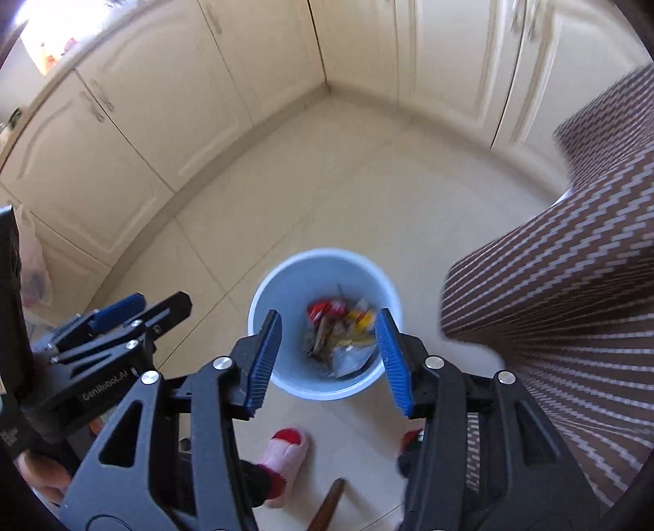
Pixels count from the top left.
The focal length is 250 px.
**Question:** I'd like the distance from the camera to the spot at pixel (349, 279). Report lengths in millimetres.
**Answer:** 486

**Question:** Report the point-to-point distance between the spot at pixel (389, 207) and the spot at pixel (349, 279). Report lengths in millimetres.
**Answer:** 373

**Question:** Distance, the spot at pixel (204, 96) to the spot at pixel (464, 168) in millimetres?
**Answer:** 979

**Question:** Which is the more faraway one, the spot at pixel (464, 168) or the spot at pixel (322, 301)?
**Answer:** spot at pixel (464, 168)

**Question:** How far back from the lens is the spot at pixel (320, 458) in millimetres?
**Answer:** 478

